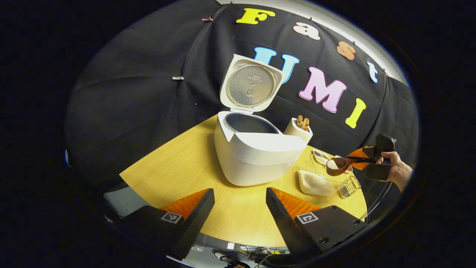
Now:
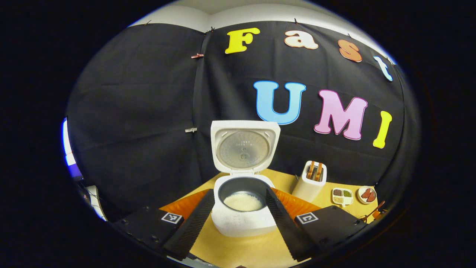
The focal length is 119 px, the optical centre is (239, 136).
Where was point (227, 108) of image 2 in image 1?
[222, 63]
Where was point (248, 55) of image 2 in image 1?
[257, 27]
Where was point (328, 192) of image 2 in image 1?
[309, 151]
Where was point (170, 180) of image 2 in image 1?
[145, 134]
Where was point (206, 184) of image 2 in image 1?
[195, 128]
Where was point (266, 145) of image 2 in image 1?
[271, 86]
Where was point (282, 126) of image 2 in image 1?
hidden
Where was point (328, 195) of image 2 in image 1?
[310, 153]
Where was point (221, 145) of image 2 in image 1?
[234, 75]
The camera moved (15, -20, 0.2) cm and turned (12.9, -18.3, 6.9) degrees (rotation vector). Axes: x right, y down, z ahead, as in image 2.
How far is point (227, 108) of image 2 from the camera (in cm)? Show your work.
Same point in image 1: (222, 63)
Lens distortion: too large to triangulate
Depth ≈ 82.6 cm
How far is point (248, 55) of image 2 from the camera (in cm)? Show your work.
Same point in image 1: (257, 27)
Lens distortion: too large to triangulate
Depth ≈ 65.9 cm
